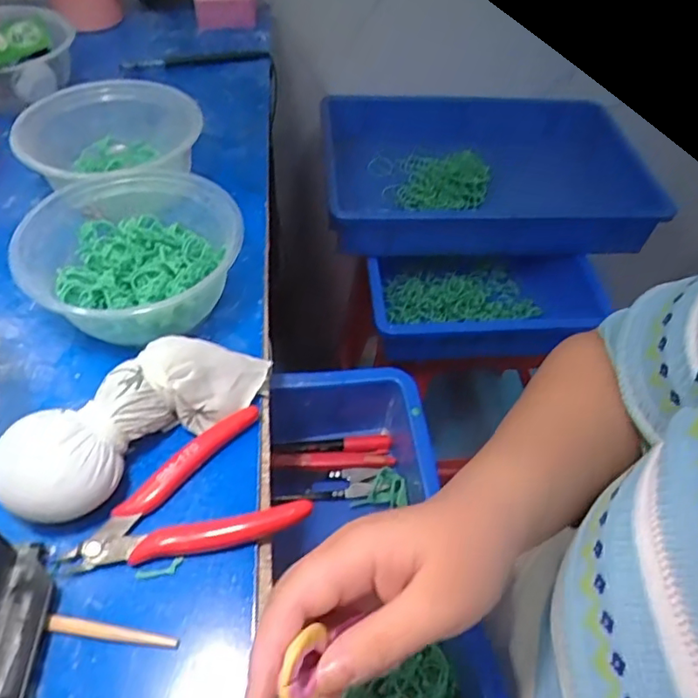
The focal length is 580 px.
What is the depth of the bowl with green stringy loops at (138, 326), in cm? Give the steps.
Edges: (8, 244), (242, 244)
Real size ≈ 15.6 cm
Apparent size = 242 - 8 = 234 px
Depth = focal length * real size / apparent size = 580 * 15.6 / 234 = 38.7 cm
